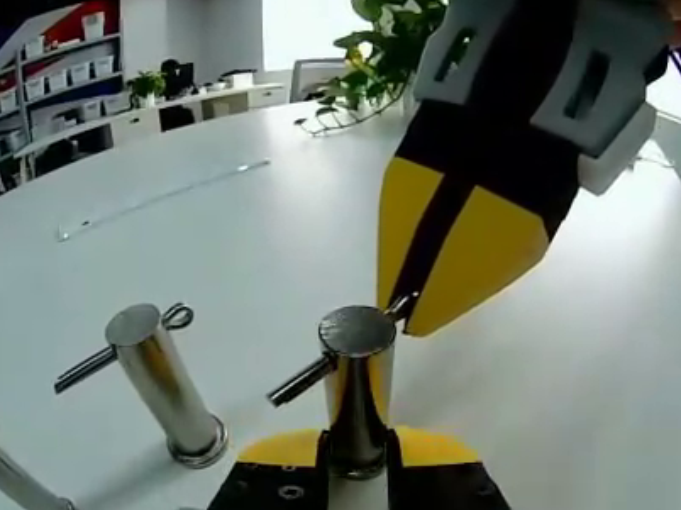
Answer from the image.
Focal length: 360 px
[request] At what distance from the camera does point <344, 227> appear? A rough figure will do. Tell me briefly.
[reply] About 29 centimeters from the camera.
[request] For this image, determine the depth of point <282, 275>. A rough figure will do. Tell me briefly.
[reply] I'd estimate 23 centimeters.
[request] Compute the depth of point <348, 241> in camera coordinates. A rough figure will do. Tell me briefly.
[reply] The camera is 27 centimeters from point <348, 241>.
[request] Which is further into the scene, point <258, 127> or point <107, 27>? Tell me briefly.
[reply] Point <107, 27>, by depth.
